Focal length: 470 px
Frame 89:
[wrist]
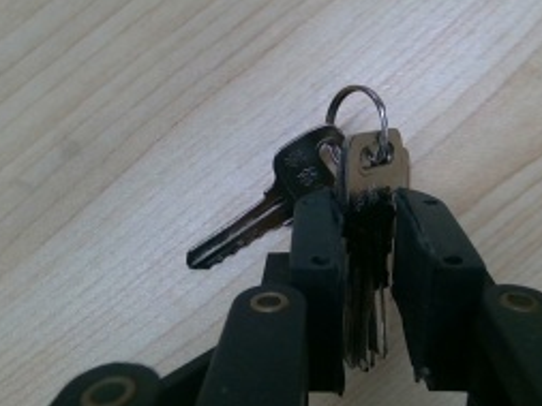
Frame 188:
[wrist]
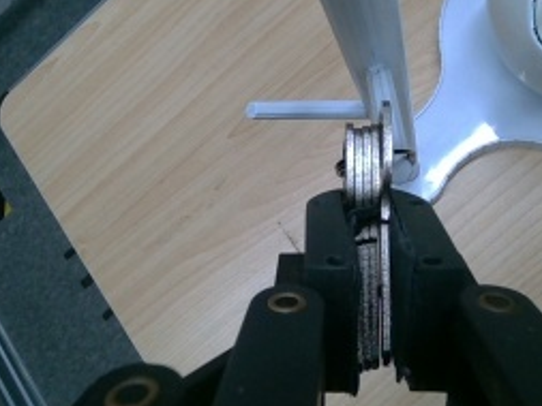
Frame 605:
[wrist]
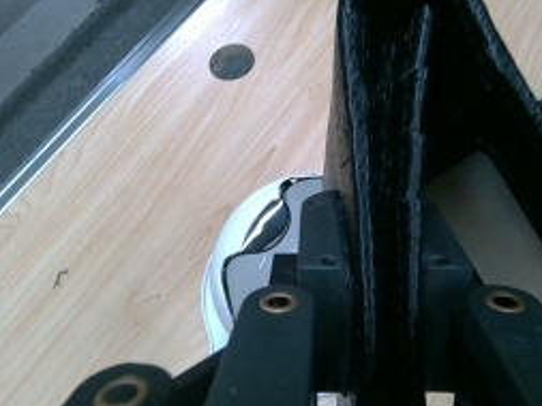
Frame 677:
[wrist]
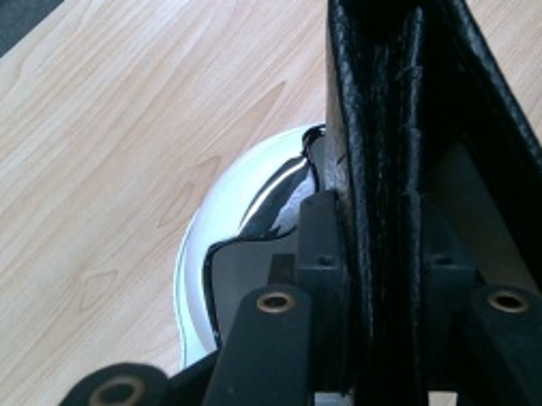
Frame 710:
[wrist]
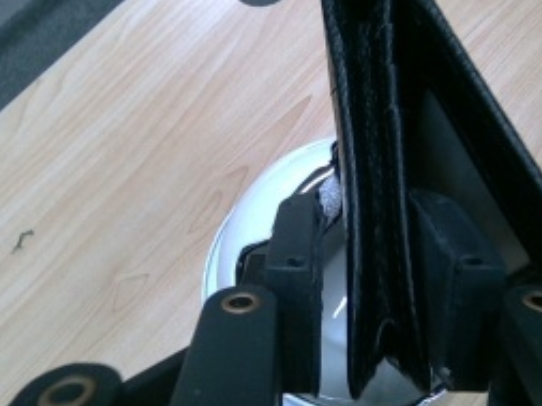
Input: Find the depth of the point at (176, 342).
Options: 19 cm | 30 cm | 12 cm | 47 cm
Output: 30 cm
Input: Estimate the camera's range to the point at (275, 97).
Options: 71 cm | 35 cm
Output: 35 cm
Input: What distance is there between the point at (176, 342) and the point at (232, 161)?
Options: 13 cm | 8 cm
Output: 13 cm
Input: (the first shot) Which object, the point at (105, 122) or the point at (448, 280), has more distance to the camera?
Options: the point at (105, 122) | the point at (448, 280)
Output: the point at (105, 122)
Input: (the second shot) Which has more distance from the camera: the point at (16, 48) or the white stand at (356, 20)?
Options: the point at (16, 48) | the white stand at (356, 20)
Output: the point at (16, 48)
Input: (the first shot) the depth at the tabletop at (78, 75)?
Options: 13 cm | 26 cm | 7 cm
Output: 13 cm
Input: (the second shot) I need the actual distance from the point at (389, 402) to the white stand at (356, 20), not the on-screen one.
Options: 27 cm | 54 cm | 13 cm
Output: 27 cm
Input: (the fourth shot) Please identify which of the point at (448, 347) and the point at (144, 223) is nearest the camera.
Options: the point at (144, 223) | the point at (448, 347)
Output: the point at (448, 347)
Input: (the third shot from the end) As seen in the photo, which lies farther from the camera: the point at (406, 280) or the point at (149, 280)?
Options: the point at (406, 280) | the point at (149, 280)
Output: the point at (149, 280)
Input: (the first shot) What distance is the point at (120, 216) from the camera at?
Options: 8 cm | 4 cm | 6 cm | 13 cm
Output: 13 cm
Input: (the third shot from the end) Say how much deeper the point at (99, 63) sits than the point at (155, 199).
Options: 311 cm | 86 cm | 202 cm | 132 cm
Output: 86 cm
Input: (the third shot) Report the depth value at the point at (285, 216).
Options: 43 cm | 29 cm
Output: 29 cm
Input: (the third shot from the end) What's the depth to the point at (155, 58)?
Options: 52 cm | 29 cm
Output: 52 cm
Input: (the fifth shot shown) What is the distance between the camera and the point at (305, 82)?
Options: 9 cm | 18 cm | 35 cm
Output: 35 cm
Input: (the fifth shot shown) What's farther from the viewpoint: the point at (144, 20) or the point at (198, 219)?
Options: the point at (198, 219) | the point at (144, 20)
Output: the point at (144, 20)
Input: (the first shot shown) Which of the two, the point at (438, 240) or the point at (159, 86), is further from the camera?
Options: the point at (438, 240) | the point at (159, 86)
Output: the point at (159, 86)
